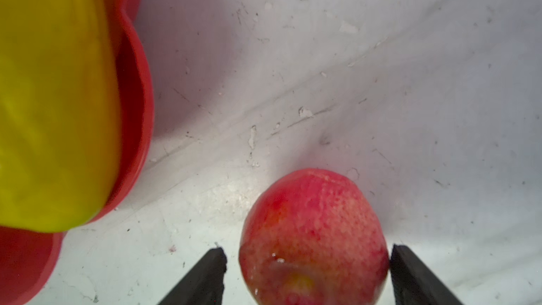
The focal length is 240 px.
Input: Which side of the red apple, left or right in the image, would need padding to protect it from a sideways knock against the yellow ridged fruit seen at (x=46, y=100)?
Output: Left.
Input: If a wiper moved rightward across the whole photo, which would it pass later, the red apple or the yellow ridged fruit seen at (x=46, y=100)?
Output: The red apple.
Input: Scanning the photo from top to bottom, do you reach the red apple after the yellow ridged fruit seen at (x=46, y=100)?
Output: Yes.
